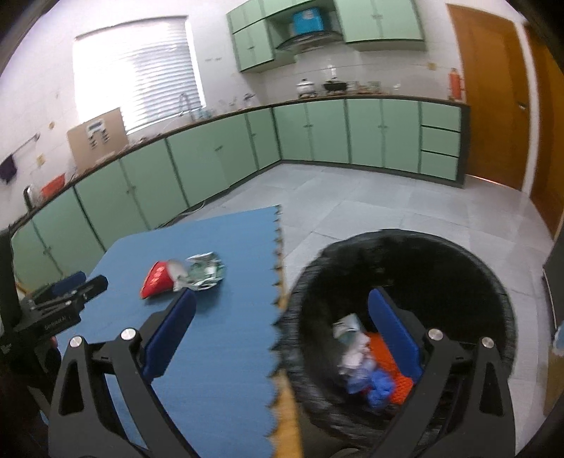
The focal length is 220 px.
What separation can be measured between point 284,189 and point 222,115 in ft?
3.089

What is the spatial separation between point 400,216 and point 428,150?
0.778 meters

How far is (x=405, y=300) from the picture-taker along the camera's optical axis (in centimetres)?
34.4

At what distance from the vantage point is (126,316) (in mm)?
294

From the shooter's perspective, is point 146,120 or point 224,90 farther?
point 224,90

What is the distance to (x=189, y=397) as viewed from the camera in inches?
7.00

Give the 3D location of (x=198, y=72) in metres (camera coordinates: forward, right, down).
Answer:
(1.828, -0.974, -1.799)

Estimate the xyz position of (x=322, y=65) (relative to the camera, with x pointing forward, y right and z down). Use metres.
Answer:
(1.968, 0.445, -1.948)

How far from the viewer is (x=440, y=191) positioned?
4.666 feet

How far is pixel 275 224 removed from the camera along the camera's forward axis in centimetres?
45.4

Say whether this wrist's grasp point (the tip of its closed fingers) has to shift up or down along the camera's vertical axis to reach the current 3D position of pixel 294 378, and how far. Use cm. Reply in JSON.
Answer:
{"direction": "down", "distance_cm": 11.0}

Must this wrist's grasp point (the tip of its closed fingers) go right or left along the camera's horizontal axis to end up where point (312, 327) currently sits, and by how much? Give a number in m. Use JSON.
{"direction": "right", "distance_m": 0.038}

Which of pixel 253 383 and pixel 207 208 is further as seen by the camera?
pixel 207 208

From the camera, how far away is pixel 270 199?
1765 mm

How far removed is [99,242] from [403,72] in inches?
122.93

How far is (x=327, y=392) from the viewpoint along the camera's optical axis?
0.620ft

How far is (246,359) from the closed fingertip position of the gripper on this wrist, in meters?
0.151

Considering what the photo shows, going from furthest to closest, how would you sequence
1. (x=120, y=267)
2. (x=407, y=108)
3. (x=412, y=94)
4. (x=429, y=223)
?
(x=412, y=94) > (x=407, y=108) > (x=429, y=223) > (x=120, y=267)

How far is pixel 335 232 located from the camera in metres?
1.246

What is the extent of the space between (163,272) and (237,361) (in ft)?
0.642

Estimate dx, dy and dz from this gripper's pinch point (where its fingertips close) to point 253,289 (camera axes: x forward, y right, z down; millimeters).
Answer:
(188, -46, 51)

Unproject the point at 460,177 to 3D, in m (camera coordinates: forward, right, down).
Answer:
(1.358, 1.509, -0.458)

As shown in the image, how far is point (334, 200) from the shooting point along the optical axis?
155.9 cm

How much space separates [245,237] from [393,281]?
29.7 cm

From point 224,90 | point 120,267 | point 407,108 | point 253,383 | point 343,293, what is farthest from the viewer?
point 224,90

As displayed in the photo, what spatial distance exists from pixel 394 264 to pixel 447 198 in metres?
1.496

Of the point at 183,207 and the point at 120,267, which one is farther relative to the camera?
the point at 183,207
